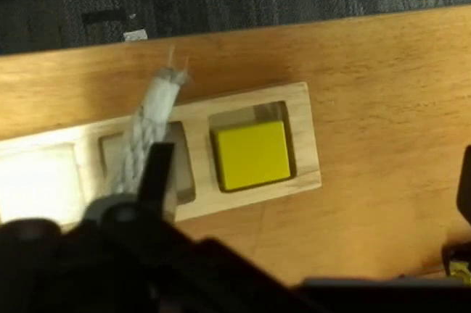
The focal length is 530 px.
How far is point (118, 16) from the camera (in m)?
1.122
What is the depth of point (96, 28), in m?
1.114
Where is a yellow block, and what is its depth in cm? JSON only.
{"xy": [252, 153], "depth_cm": 24.8}
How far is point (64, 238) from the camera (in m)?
0.110
